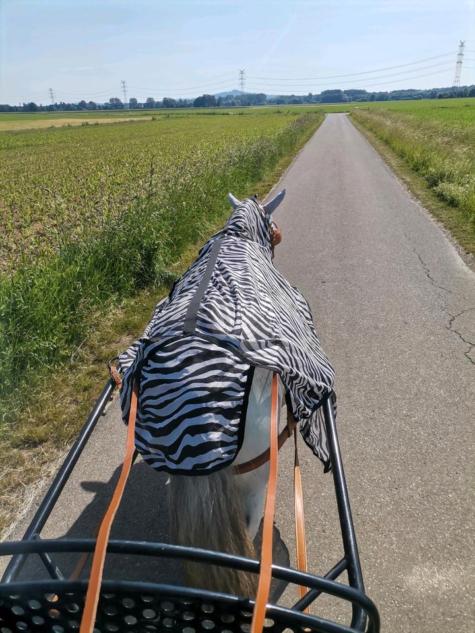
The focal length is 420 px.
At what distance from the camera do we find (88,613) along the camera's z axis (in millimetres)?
939

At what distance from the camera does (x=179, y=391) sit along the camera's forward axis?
1.40m

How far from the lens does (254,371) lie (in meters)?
1.51

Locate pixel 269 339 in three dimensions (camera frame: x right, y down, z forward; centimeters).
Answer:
(12, 8, 157)

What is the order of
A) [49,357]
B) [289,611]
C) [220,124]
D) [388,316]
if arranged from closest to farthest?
[289,611] < [49,357] < [388,316] < [220,124]

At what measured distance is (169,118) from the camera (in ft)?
199

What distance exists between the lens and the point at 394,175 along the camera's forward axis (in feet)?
41.3

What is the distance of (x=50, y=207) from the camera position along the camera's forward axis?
666 cm

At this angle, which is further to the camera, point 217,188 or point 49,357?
point 217,188

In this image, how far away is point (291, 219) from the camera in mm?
8625

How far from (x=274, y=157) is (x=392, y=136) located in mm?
8710

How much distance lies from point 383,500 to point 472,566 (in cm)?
52

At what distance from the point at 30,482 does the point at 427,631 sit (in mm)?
2227

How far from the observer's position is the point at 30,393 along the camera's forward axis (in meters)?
3.16

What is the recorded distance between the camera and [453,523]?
235cm

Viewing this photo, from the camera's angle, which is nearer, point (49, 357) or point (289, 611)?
point (289, 611)

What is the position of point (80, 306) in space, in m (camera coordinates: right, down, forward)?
(-1.51, -0.09, 4.08)

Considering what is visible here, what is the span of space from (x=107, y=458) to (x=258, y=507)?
1385 mm

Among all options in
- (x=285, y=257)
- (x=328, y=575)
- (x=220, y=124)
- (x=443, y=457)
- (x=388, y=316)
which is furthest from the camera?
(x=220, y=124)

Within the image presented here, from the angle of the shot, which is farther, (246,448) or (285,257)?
(285,257)

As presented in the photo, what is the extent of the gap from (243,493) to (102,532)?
722mm

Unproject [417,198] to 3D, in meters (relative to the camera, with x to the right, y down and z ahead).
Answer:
(4.17, -2.74, 9.79)

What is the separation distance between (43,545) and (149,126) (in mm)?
46009
